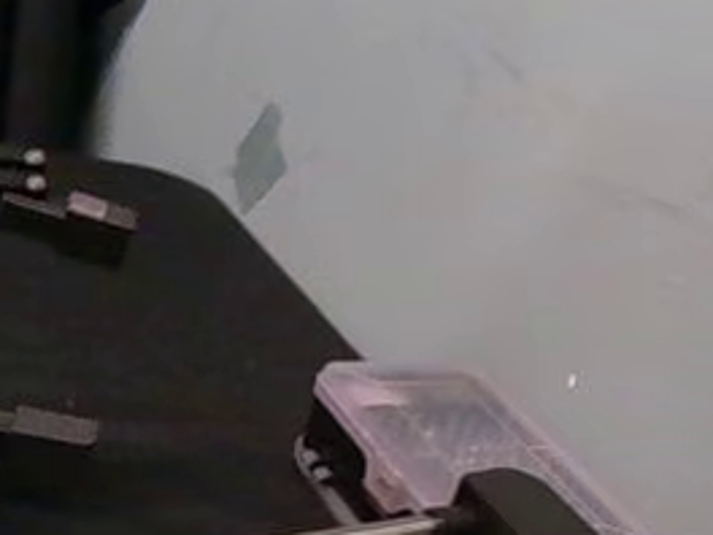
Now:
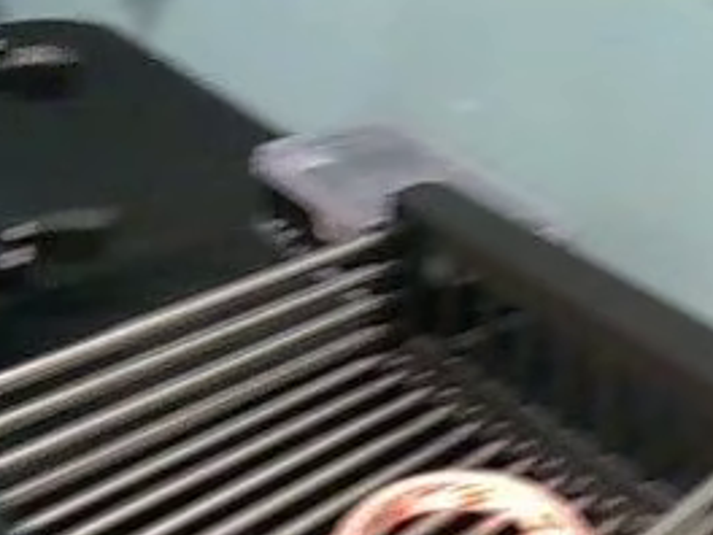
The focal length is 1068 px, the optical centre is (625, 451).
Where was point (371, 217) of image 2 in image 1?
[431, 496]
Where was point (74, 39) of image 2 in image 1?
[168, 193]
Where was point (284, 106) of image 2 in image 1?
[364, 319]
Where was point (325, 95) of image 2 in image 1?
[412, 321]
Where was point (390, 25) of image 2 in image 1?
[508, 270]
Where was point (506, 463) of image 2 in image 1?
out of view
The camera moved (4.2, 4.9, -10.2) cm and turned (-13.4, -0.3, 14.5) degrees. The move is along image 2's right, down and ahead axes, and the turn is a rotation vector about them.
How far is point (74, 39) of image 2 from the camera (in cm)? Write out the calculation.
Same point in image 1: (168, 193)
Lens distortion: too large to triangulate
Depth ≈ 78.7 cm
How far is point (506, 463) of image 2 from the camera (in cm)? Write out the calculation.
Same point in image 1: out of view, so can't triangulate
Depth ≈ 45.6 cm
